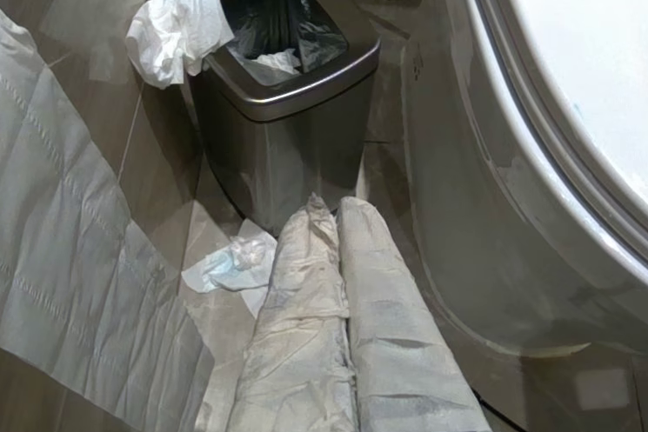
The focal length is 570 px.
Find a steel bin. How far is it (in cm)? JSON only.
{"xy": [278, 87], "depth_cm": 55.9}
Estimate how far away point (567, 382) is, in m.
0.692
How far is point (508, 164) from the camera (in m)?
0.410
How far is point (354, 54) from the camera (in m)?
0.564
